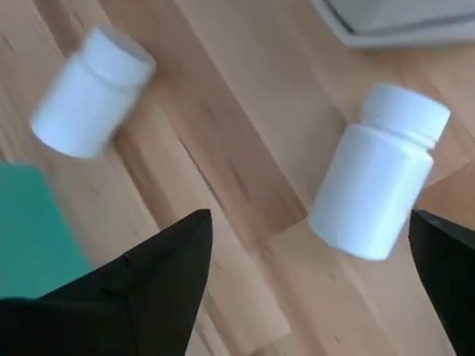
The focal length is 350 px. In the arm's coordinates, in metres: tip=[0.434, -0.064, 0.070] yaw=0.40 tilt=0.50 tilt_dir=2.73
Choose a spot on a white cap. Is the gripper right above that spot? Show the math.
White cap: pixel (400, 110)
Going straight down, the gripper lands at: (341, 206)
Offset right in the image ≈ 0.023 m
Offset up in the image ≈ 0.039 m
Image right, in the arm's axes = (cos(yaw), sin(yaw)) = (cos(0.40), sin(0.40)) = (0.921, 0.389)
Image up, in the arm's axes = (-sin(yaw), cos(yaw)) = (-0.389, 0.921)
Move = offset right × image right + offset up × image up = 0.023 × (0.921, 0.389) + 0.039 × (-0.389, 0.921) = (0.006, 0.045) m
Goal = tip + move = (0.434, -0.064) + (0.006, 0.045) = (0.440, -0.019) m
Distance to move = √(0.006² + 0.045²) = 0.045 m
Lined up (within 0.02 m)? 0.045 ≥ 0.02, so no
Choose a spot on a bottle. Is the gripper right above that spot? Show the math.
Bottle: pixel (378, 171)
Going straight down, the gripper lands at: (341, 206)
Offset right in the image ≈ 0.015 m
Offset up in the image ≈ 0.014 m
Image right, in the arm's axes = (cos(yaw), sin(yaw)) = (cos(0.40), sin(0.40)) = (0.921, 0.389)
Image up, in the arm's axes = (-sin(yaw), cos(yaw)) = (-0.389, 0.921)
Move = offset right × image right + offset up × image up = 0.015 × (0.921, 0.389) + 0.014 × (-0.389, 0.921) = (0.008, 0.019) m
Goal = tip + move = (0.434, -0.064) + (0.008, 0.019) = (0.442, -0.045) m
Distance to move = √(0.008² + 0.019²) = 0.021 m
Lined up (within 0.02 m)? 0.021 ≥ 0.02, so no
